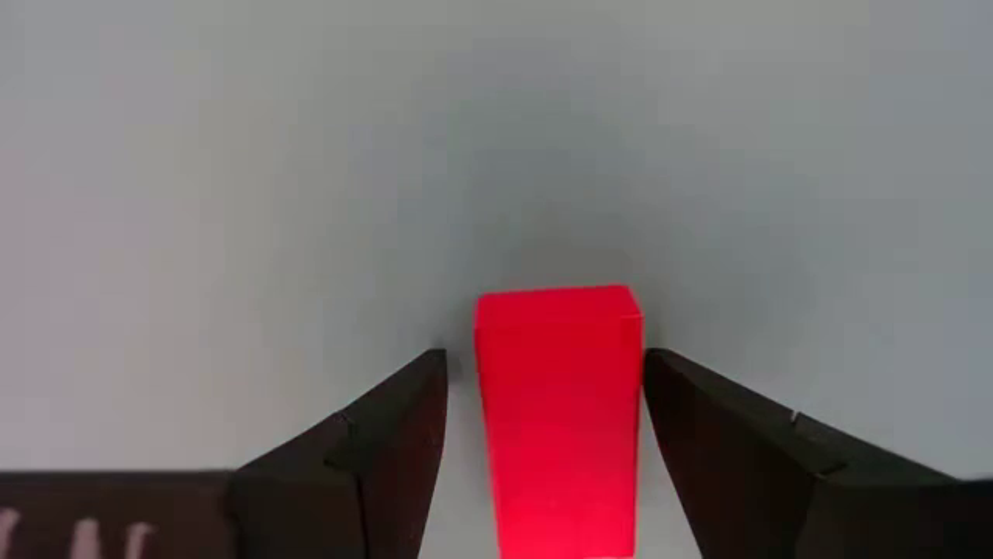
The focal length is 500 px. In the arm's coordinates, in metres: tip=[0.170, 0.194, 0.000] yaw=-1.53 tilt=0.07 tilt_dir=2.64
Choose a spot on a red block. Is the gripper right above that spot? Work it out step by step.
Red block: pixel (554, 420)
Where the gripper would land: (547, 366)
Gap right in the picture ≈ 0.002 m
Gap up in the picture ≈ -0.005 m
Picture right, in the arm's axes = (cos(yaw), sin(yaw)) = (cos(-1.53), sin(-1.53)) = (0.041, -0.999)
Picture up, in the arm's axes = (-sin(yaw), cos(yaw)) = (0.999, 0.041)
Move = gap right * picture right + gap up * picture up = 0.002 * (0.041, -0.999) + (-0.005) * (0.999, 0.041) = (-0.005, -0.002) m
Target = tip + move = (0.170, 0.194) + (-0.005, -0.002) = (0.165, 0.192) m
Length of the move = sqrt((-0.005)^2 + (-0.002)^2) = 0.005 m
Lined up (within 0.02 m)? 0.005 < 0.02, so yes
